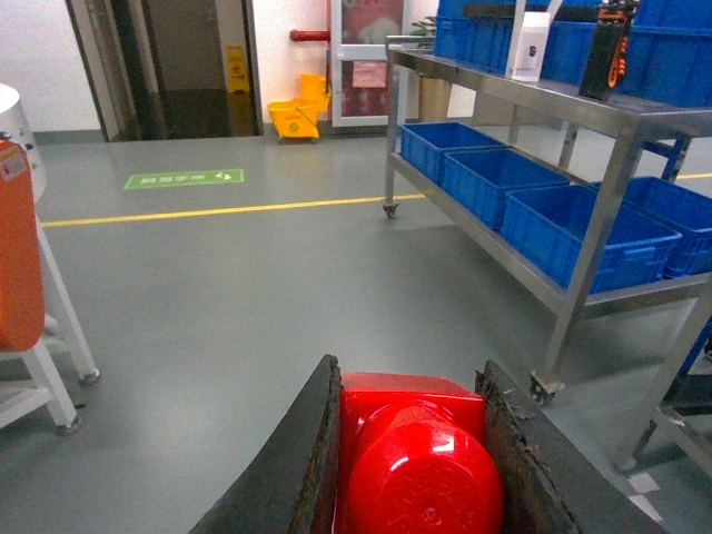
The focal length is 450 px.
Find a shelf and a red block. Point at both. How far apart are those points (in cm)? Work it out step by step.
Shelf: at (523, 96), depth ≈ 130.6 cm
Red block: at (414, 452), depth ≈ 6.9 cm
Difference in the image plane ≈ 72.9 cm
Depth difference = 130.6 - 6.9 = 123.7 cm
Straight-line distance = √(difference in the image plane² + depth difference²) = √(72.9² + 123.7²) = 143.6 cm
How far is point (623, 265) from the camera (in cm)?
124.5
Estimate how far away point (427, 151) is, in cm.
204.5
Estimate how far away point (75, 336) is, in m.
1.38
